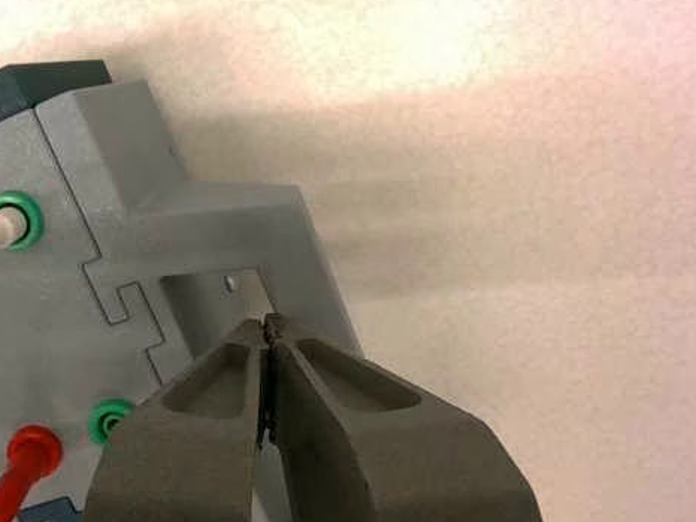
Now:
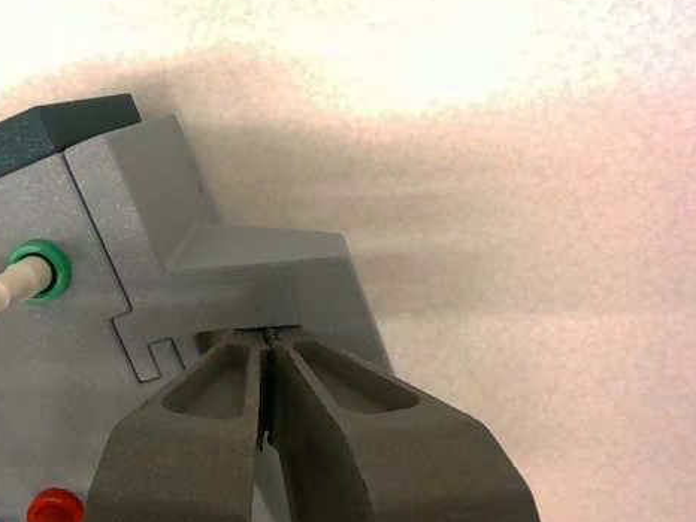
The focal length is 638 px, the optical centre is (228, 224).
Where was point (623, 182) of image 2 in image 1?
[504, 18]
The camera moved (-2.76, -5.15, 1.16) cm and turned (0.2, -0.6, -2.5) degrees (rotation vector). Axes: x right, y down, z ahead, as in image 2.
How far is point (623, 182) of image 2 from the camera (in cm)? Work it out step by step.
Match in image 1: (504, 18)
Lens distortion: small
Corrected for the turn = (504, 18) rotated by (-0.2, 0.6, 2.5) degrees = (520, 32)
Shift in y = 32 - 182 = -150 px
Pixels from centre = 32 - 224 = -192 px
Depth = (focal length * move down - pixels from centre * move ahead) / shift = (638 * (-5.15) - (-192) * 1.16) / (-150) = (-3285.7 - (-222.72)) / (-150) = -3062.98 / (-150) = 20.4 cm
